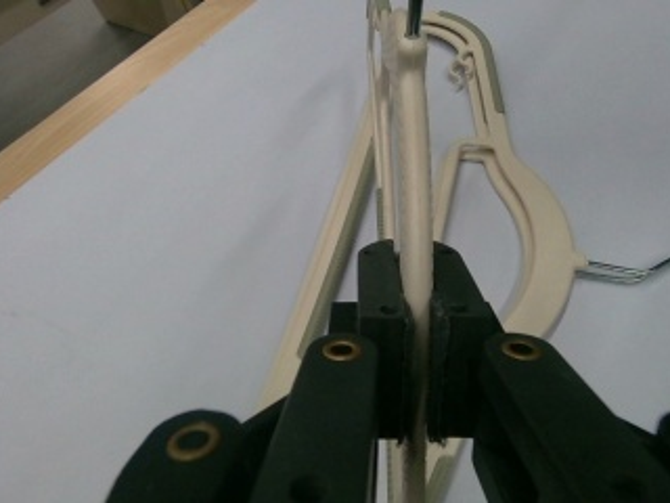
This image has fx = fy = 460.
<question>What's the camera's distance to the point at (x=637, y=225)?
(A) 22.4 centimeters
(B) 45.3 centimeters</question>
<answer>(A)</answer>
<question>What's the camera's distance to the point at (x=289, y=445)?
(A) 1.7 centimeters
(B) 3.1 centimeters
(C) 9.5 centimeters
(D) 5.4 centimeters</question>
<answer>(D)</answer>
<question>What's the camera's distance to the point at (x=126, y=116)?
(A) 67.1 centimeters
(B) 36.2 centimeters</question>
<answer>(B)</answer>
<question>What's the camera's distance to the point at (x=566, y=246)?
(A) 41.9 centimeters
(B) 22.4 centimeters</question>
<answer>(B)</answer>
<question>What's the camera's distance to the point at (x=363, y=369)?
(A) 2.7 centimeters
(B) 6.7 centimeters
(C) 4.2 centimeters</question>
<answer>(B)</answer>
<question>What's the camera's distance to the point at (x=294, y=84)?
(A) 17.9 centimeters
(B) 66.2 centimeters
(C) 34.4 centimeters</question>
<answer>(C)</answer>
